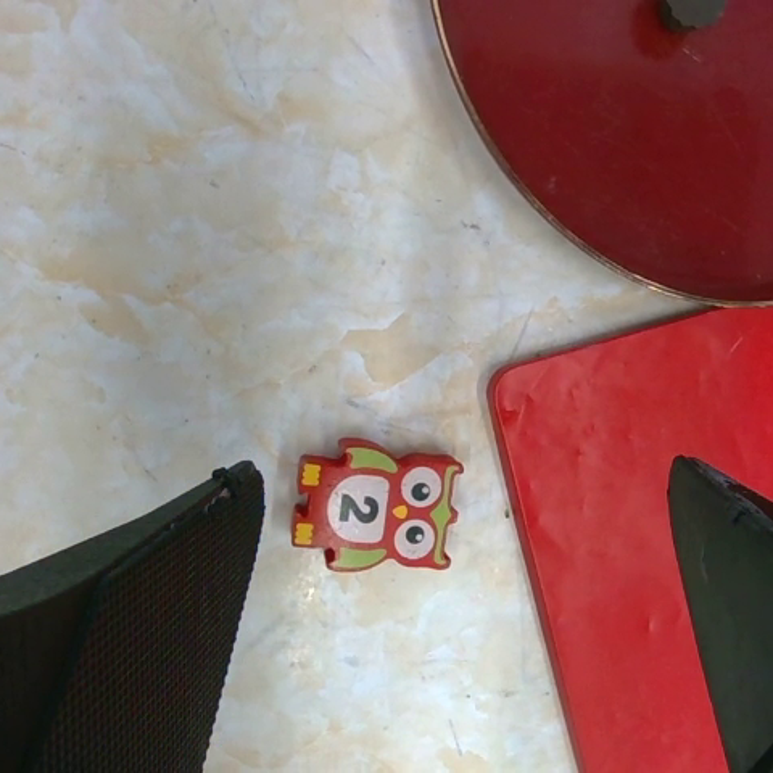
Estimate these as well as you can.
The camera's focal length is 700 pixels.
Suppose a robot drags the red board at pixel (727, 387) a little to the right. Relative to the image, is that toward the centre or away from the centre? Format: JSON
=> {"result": "away from the centre"}
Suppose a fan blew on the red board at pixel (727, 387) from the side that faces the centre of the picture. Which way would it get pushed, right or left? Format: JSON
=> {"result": "right"}
